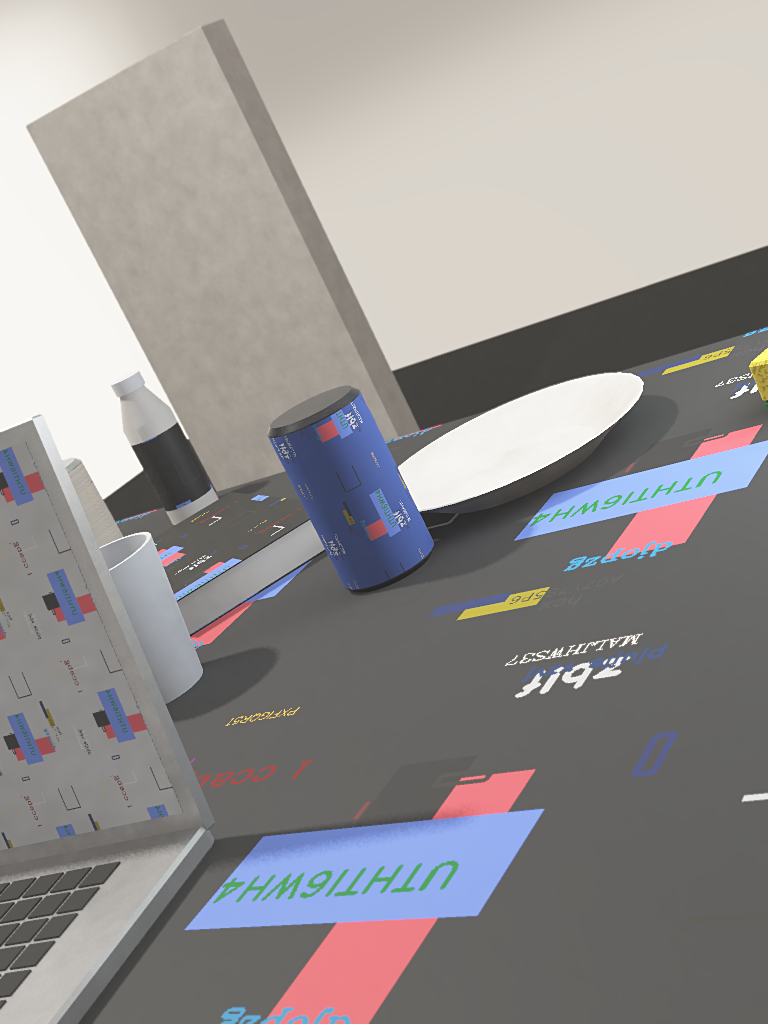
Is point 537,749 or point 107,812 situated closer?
point 537,749

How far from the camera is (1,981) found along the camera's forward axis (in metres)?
0.649

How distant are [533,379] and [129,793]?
4647 mm

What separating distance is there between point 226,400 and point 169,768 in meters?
3.713

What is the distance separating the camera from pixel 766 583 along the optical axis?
2.299ft

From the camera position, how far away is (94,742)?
2.365 feet

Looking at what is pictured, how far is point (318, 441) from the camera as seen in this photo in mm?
917

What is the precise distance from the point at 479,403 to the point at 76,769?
15.224ft

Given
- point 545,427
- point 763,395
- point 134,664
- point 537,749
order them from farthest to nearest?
1. point 545,427
2. point 763,395
3. point 134,664
4. point 537,749

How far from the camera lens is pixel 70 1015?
606mm

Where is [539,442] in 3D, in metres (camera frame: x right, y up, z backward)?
(0.114, 0.051, -1.080)

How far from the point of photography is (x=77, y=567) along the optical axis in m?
0.693

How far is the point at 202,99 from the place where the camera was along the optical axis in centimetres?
392.2

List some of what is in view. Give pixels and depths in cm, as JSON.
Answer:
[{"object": "book", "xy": [234, 553], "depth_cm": 108.5}, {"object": "plate", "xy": [518, 445], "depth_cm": 109.8}]

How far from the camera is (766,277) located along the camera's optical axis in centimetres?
511.0

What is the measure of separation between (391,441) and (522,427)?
0.216 metres

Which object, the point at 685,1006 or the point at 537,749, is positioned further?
the point at 537,749

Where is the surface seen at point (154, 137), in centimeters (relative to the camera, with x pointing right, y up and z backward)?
(-63.0, 102.8, -405.3)
